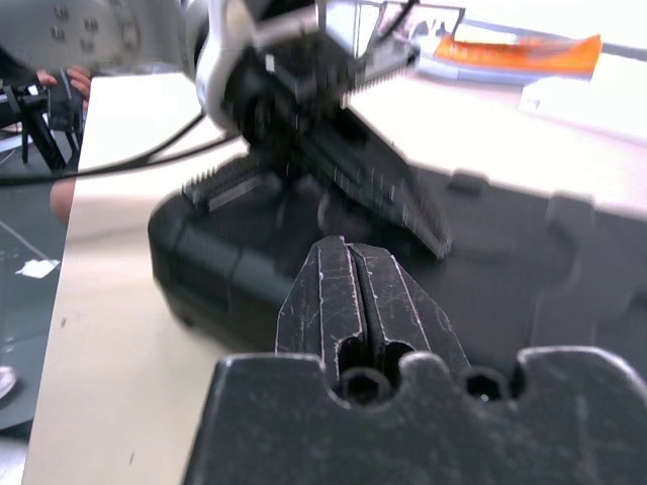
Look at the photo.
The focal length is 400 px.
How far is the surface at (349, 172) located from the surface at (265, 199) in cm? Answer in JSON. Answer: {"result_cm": 4.5}
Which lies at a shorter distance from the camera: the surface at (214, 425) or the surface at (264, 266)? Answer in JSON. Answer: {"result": "surface at (214, 425)"}
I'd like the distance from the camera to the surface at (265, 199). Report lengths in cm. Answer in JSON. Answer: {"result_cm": 18.3}
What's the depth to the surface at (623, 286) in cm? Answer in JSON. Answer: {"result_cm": 14.5}
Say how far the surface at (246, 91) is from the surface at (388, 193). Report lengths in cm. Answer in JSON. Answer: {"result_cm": 7.2}
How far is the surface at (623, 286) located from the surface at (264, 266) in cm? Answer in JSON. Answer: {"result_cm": 13.3}
